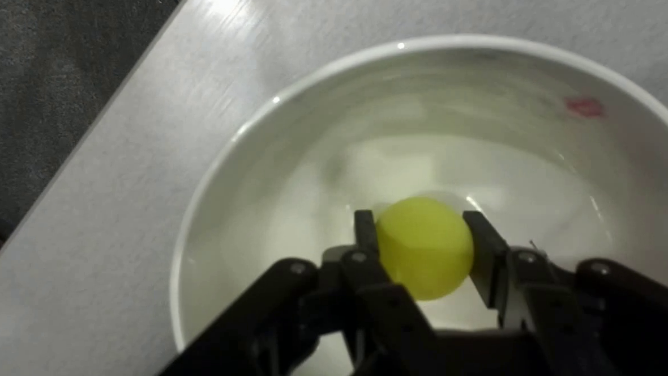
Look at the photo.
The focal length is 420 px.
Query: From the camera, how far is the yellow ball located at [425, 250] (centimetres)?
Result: approximately 15.1 cm
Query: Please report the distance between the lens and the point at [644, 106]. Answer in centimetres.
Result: approximately 10.6 cm
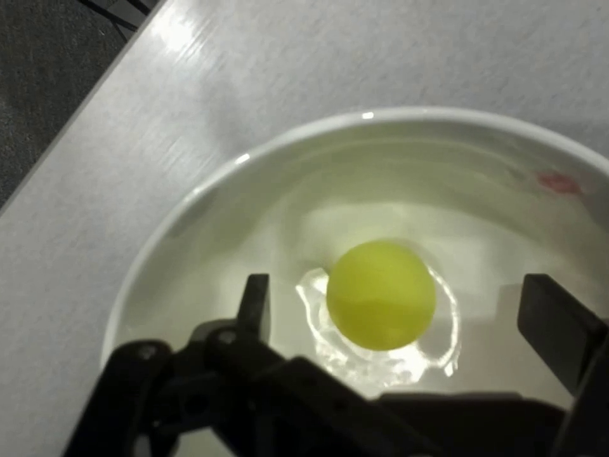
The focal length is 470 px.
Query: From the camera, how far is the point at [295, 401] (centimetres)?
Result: approximately 8.6 cm
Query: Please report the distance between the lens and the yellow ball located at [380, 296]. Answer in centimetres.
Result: approximately 15.9 cm
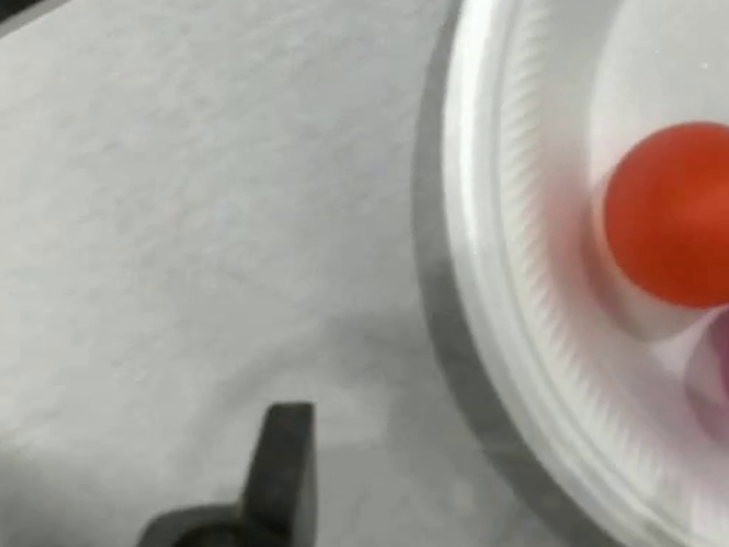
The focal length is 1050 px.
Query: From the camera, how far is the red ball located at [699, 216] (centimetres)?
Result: approximately 20.2 cm
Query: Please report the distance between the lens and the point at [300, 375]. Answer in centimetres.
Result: approximately 24.3 cm
